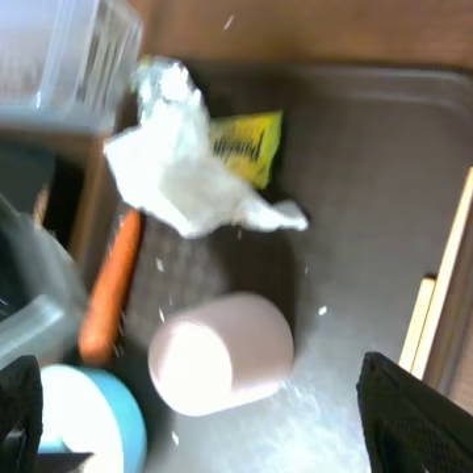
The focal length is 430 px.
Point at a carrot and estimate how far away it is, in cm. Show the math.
Pixel: (100, 326)
Edge pixels: (89, 364), (137, 210)
Size in pixels = √((137 − 89)² + (364 − 210)²) = 161 px
True size ≈ 13.8 cm
Depth = focal length × true size / size in pixels = 430 × 13.8 / 161 = 36.9 cm
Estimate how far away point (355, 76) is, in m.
0.294
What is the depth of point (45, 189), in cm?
39.3
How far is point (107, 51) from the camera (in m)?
0.364
